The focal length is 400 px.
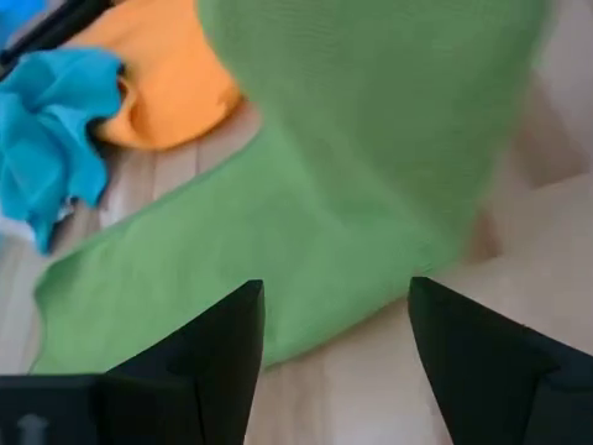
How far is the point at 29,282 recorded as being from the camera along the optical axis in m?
0.356

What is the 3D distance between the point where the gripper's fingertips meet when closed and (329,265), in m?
0.095

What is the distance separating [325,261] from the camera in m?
0.206

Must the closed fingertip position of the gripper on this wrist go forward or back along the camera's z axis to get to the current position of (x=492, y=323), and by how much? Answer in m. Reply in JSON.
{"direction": "back", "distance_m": 0.034}

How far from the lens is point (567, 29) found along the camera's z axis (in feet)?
0.636

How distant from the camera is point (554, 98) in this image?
184mm

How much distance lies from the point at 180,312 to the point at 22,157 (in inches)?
10.38

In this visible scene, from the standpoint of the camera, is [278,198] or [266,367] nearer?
[266,367]

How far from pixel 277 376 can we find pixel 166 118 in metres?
0.234

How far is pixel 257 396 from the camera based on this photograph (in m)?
0.198

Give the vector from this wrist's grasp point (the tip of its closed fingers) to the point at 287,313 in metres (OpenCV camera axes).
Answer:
(-0.015, 0.027, 0.097)

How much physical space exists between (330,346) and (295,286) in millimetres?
38

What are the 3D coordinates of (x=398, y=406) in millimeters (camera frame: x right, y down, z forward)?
(42, 76, 164)

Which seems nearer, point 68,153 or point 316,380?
point 316,380

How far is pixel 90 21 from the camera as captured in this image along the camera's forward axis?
54.9 centimetres

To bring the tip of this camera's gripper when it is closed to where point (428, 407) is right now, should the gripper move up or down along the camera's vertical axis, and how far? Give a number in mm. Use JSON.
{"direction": "down", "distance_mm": 54}

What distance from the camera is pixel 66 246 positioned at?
348 mm

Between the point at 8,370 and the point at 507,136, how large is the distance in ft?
1.277

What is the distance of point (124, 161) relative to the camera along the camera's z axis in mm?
356

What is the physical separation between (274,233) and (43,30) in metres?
0.571

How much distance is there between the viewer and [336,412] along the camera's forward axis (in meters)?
0.176

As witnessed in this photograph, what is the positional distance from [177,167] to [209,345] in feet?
0.865

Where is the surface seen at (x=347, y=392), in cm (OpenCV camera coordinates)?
(2.3, 7.6, 17.7)

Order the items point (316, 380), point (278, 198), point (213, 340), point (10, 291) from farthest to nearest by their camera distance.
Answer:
point (10, 291)
point (278, 198)
point (316, 380)
point (213, 340)

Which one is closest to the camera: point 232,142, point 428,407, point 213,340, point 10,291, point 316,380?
point 213,340

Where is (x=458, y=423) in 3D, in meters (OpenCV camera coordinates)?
(0.033, 0.040, 0.079)
